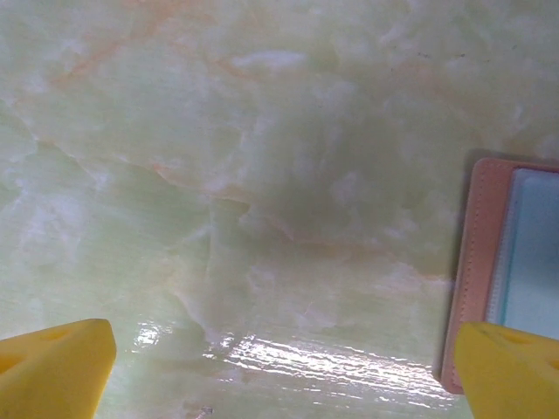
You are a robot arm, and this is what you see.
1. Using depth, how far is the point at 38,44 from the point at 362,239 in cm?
15.5
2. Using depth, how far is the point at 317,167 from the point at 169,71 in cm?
7.3
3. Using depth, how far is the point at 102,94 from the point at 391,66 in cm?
12.2
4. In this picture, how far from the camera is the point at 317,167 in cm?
14.7
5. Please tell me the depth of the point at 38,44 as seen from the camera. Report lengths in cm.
13.7
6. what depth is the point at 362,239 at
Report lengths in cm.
15.0
